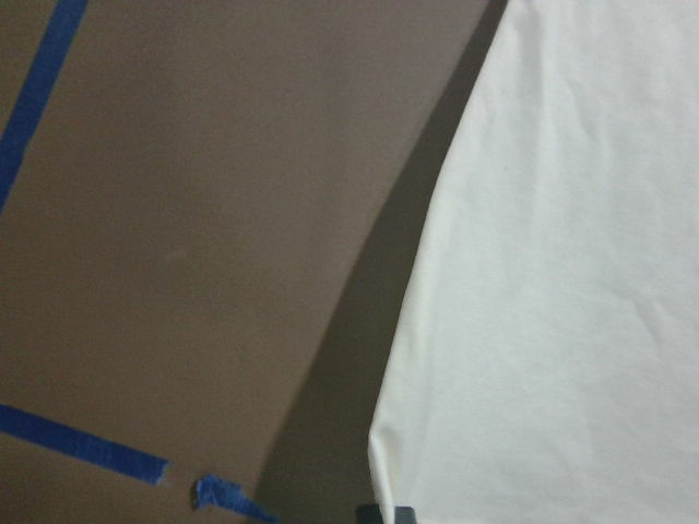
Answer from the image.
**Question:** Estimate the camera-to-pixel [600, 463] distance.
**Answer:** approximately 20.1 cm

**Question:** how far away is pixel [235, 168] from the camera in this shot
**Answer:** approximately 18.9 cm

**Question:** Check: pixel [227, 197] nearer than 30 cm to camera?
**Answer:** yep

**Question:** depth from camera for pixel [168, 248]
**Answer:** approximately 18.7 cm

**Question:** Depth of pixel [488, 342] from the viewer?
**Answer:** approximately 19.7 cm

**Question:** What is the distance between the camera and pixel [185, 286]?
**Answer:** approximately 18.8 cm

